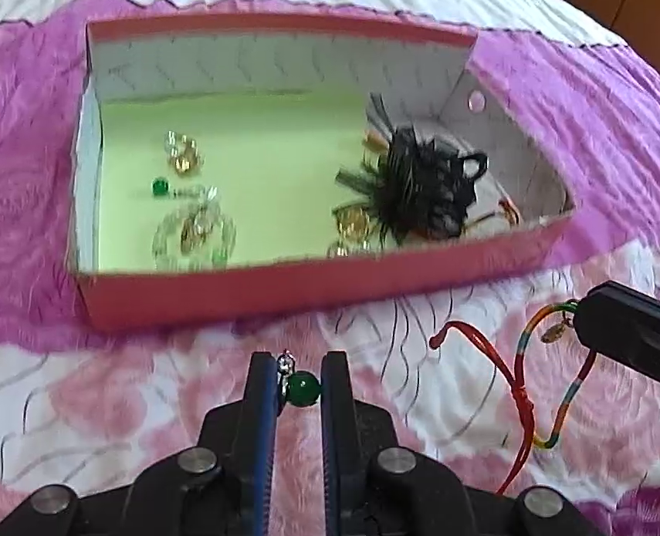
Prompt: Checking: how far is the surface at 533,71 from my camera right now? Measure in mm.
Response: I'd estimate 506 millimeters.

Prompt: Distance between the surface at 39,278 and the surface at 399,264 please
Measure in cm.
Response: ~17.7 centimeters

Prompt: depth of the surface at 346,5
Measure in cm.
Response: Around 52.3 centimeters.

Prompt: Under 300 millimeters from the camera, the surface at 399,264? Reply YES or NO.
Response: YES

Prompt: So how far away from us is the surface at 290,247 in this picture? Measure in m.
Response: Close to 0.256 meters.

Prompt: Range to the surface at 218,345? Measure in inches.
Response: The surface at 218,345 sits about 8.3 inches away.

